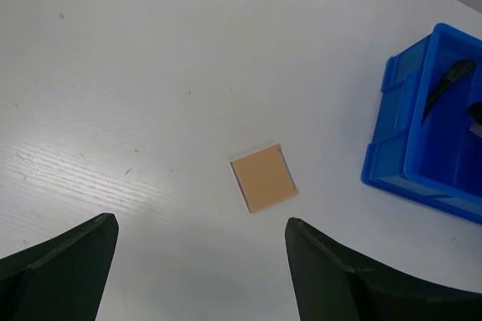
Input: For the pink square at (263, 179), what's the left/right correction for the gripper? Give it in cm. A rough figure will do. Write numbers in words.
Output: right by seven centimetres
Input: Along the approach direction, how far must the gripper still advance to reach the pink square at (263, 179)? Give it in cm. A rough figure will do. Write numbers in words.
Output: eighteen centimetres
